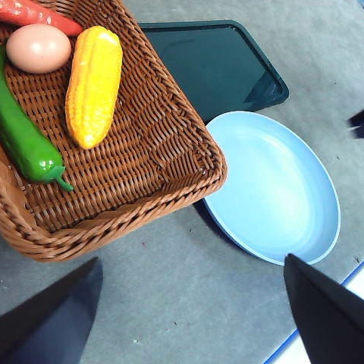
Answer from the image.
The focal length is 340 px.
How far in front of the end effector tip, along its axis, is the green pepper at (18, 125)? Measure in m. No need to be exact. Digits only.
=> 0.17
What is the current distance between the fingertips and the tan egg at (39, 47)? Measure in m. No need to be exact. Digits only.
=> 0.28
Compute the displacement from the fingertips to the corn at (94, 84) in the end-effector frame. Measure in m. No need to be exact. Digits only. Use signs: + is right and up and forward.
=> -0.09, +0.04, +0.22
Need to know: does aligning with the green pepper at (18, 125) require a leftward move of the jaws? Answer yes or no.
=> Yes
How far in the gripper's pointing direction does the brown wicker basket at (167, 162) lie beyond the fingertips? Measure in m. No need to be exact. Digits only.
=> 0.23
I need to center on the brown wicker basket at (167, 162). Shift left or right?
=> left
